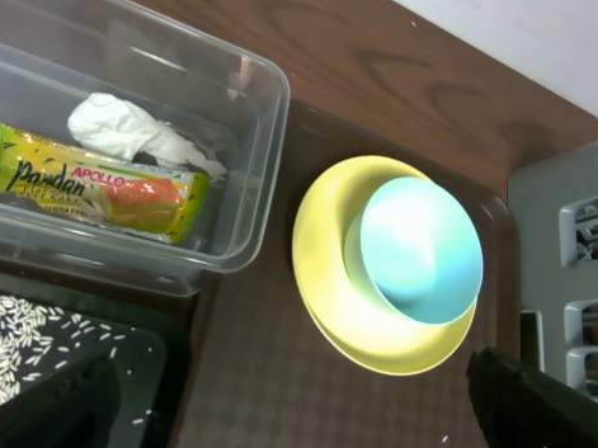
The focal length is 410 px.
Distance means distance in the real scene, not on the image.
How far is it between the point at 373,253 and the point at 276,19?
243 millimetres

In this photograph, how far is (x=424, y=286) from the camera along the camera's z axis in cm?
35.4

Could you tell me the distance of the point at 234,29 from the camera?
0.374 meters

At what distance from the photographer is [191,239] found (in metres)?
0.290

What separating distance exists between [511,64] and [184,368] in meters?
0.536

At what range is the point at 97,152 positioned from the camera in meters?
0.270

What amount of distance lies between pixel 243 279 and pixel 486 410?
0.236m

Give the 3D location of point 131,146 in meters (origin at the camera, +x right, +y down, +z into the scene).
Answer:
(-0.113, -0.052, 0.276)

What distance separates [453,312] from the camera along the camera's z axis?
0.321m

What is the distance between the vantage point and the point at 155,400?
0.865ft

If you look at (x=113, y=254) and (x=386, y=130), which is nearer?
(x=113, y=254)

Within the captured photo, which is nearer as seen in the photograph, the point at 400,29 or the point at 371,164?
the point at 371,164

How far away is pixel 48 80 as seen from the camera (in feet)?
0.952

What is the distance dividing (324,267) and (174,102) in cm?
17.3

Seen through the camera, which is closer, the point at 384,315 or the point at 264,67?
the point at 264,67

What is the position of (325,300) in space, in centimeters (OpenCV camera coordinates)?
(2.1, 6.1, 33.2)

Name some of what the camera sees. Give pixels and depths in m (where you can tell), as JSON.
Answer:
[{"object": "snack wrapper", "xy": [90, 184], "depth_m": 0.267}, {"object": "crumpled tissue", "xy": [136, 130], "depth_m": 0.274}, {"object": "clear tub", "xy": [262, 111]}]

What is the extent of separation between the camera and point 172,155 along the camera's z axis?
291 millimetres
